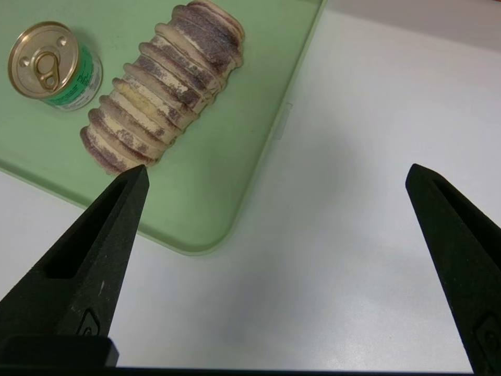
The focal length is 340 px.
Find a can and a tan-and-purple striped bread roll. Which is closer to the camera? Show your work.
Can: at (55, 68), depth ≈ 27.1 cm
Tan-and-purple striped bread roll: at (171, 82), depth ≈ 24.6 cm
Compare the depths: 24.6 < 27.1
Closer to the camera: tan-and-purple striped bread roll
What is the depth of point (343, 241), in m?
0.249
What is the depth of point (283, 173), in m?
0.264
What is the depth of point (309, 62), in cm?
27.2
